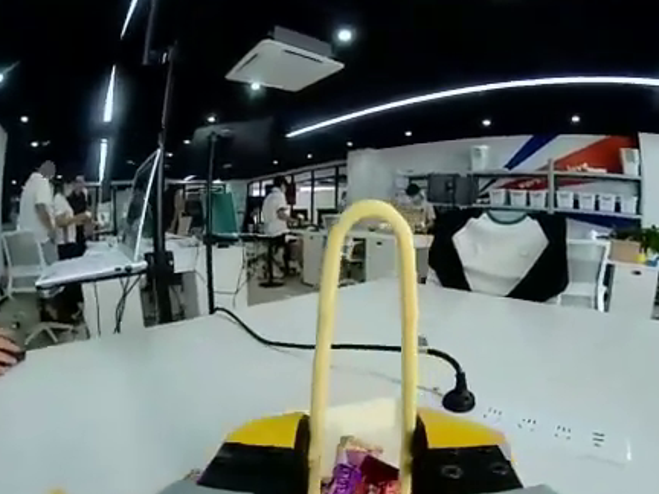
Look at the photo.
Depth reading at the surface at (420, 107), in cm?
466.0 centimeters.
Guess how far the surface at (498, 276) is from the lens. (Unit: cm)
87.3 centimeters.
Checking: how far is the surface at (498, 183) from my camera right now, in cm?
464.4 centimeters.
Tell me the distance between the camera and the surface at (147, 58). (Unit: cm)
43.4 centimeters.
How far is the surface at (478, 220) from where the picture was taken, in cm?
98.3 centimeters.
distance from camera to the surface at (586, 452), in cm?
17.6 centimeters.
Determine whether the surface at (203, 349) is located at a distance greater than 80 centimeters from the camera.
No.
